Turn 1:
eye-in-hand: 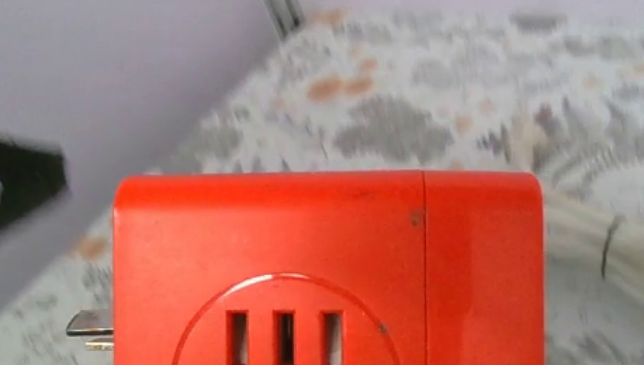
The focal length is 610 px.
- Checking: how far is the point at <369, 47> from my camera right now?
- 69.1 cm
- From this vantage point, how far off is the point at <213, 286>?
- 7.8 cm
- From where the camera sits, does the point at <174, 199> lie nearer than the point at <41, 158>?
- Yes
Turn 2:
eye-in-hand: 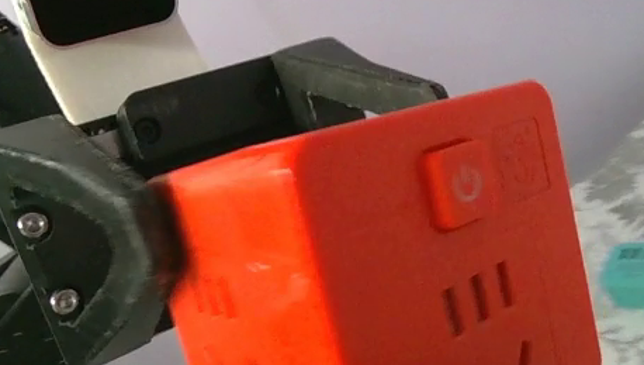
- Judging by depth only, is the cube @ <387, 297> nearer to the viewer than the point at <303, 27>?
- Yes
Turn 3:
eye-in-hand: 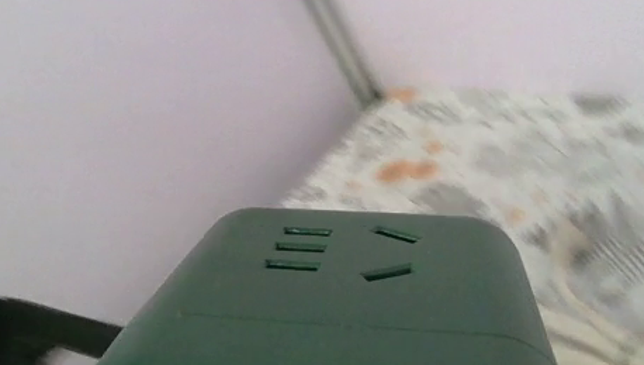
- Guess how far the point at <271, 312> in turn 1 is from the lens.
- 7.7 cm
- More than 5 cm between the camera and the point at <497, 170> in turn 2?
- Yes
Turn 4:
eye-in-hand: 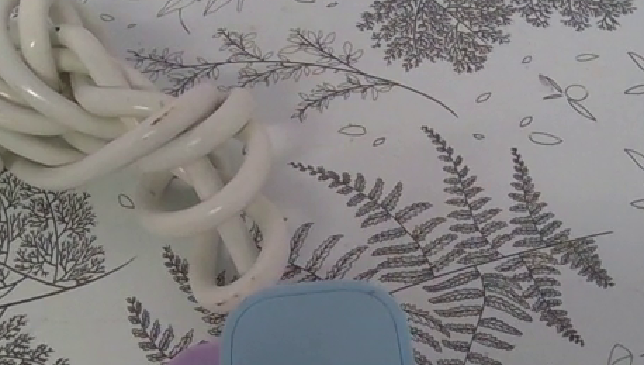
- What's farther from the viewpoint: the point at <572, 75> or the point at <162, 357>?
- The point at <572, 75>
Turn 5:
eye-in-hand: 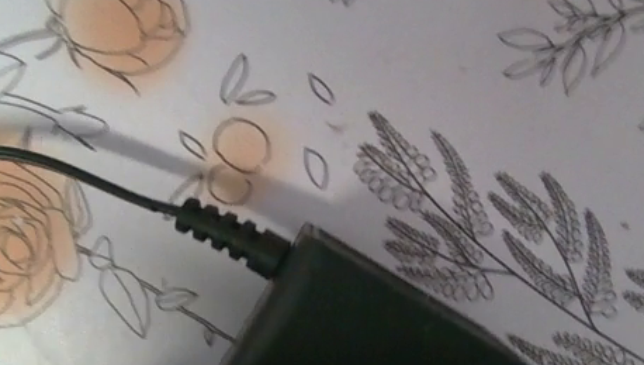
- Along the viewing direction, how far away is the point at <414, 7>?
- 9.6 cm
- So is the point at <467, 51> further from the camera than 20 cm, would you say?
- No
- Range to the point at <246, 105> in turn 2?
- 19.1 cm
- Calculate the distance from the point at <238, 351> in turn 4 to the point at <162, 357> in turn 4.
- 8.8 cm
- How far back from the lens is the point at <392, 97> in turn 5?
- 9.6 cm
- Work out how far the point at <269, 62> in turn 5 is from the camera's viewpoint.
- 9.5 cm
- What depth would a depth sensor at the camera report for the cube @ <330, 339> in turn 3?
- 6.8 cm
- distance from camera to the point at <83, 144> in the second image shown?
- 12.9 cm
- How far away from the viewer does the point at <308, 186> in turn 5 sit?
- 9.5 cm
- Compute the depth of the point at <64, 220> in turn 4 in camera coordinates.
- 18.6 cm
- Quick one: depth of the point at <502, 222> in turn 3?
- 55.3 cm
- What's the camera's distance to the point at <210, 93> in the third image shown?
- 74.0 cm
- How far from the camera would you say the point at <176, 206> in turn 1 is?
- 8.0 cm
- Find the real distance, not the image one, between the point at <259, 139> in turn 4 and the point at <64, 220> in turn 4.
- 7.1 cm
